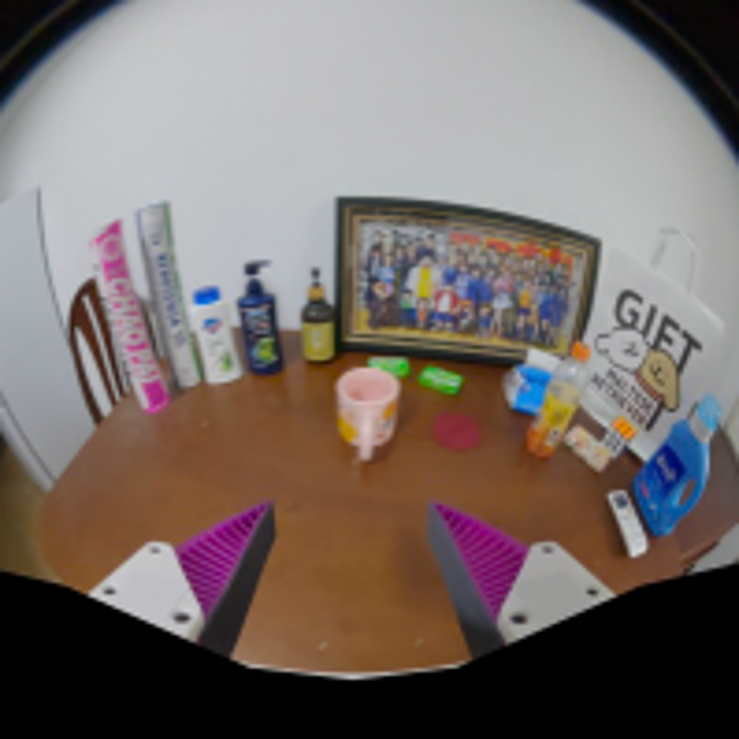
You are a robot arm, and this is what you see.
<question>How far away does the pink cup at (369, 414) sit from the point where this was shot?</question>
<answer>47.2 cm</answer>
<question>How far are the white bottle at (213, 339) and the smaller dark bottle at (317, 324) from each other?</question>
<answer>21.4 cm</answer>
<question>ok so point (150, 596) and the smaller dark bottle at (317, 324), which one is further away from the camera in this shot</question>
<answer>The smaller dark bottle at (317, 324)</answer>
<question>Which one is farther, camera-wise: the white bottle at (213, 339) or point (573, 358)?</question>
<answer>The white bottle at (213, 339)</answer>
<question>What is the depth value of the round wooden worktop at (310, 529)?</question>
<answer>38.9 cm</answer>
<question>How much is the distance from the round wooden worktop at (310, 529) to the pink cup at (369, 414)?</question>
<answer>18.5 cm</answer>
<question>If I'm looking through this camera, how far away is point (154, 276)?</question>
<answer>49.4 cm</answer>
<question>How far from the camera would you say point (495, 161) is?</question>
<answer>57.5 cm</answer>
